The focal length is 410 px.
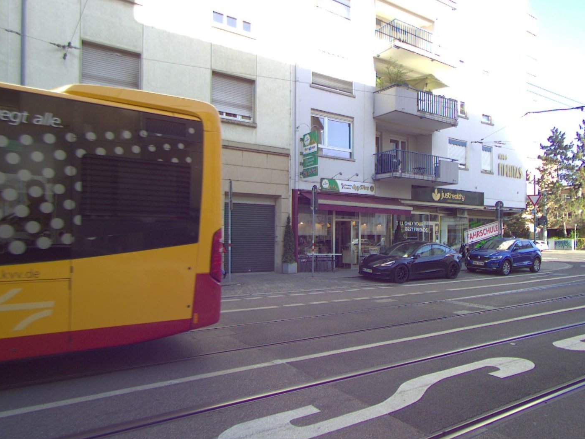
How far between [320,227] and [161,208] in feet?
45.2

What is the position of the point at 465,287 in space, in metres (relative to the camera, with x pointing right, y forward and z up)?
(4.99, 11.67, -1.87)

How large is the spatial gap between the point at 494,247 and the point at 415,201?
442 cm

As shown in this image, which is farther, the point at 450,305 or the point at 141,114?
the point at 450,305

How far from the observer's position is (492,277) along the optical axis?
14.9 metres

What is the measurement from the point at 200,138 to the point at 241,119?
645 millimetres

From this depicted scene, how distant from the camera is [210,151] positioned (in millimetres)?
5039

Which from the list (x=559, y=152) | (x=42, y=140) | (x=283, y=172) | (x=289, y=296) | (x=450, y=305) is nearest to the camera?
(x=42, y=140)

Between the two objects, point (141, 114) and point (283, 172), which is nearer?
point (141, 114)

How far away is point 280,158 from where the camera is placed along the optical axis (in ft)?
54.2

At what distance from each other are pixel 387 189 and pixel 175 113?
15.9 metres

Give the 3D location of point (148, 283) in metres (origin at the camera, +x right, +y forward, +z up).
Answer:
(-1.58, 4.59, -0.68)

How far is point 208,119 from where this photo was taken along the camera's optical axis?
16.6ft

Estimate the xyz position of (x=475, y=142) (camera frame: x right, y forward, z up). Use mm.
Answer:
(10441, 23266, 4199)

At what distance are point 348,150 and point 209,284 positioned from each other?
1465cm

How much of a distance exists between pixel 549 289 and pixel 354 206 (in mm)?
8213

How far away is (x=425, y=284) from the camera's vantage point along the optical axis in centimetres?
1276

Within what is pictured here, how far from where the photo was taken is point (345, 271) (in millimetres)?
16118

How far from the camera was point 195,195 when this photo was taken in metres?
5.04

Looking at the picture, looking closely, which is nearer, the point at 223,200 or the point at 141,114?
the point at 141,114

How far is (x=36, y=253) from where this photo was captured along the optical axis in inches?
159

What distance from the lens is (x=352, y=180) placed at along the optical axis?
18.4 meters

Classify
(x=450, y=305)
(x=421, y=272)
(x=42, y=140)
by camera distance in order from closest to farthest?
(x=42, y=140) → (x=450, y=305) → (x=421, y=272)
